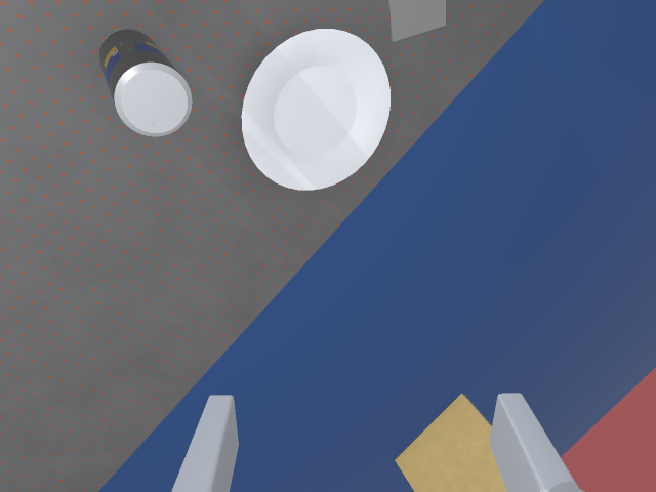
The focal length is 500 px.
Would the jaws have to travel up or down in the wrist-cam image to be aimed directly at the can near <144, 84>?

up

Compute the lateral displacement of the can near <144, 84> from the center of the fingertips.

left: 13.5 centimetres

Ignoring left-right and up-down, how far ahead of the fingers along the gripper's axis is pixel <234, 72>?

roughly 42.7 centimetres

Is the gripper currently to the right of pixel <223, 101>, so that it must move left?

yep

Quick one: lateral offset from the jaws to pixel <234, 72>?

left: 10.1 centimetres

